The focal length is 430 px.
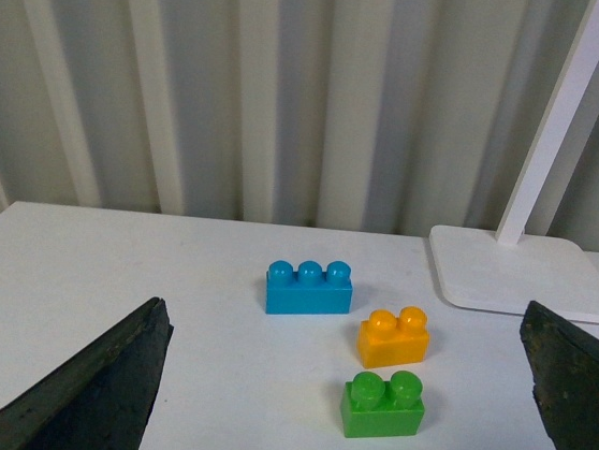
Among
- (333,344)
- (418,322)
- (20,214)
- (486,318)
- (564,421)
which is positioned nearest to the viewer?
(564,421)

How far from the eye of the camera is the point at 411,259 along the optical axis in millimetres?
616

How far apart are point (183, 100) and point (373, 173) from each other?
0.303 metres

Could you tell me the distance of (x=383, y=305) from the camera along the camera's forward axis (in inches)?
20.62

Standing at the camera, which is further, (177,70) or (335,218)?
(335,218)

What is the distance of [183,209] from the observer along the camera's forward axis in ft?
2.306

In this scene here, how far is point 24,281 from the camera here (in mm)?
523

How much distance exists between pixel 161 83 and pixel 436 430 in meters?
0.535

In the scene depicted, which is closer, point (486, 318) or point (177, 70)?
point (486, 318)

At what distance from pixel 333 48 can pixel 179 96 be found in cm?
22.4

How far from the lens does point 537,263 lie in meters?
0.601

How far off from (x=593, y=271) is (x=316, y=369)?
1.427ft

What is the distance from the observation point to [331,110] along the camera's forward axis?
62.1cm

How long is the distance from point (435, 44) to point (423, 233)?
293 millimetres

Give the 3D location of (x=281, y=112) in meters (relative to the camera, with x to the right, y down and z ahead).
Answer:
(-0.025, -0.161, 0.616)

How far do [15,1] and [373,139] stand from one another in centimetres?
51.8

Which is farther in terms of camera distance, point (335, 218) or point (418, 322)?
point (335, 218)

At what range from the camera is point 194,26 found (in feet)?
1.907

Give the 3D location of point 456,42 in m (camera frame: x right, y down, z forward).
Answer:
(0.207, -0.241, 0.566)

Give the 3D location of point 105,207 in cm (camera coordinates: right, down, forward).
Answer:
(-33.2, -2.9, 73.3)

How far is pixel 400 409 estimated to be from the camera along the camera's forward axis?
354 mm

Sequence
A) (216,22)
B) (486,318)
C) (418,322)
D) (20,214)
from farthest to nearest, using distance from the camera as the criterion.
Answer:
(20,214), (216,22), (486,318), (418,322)

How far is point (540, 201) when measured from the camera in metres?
0.635
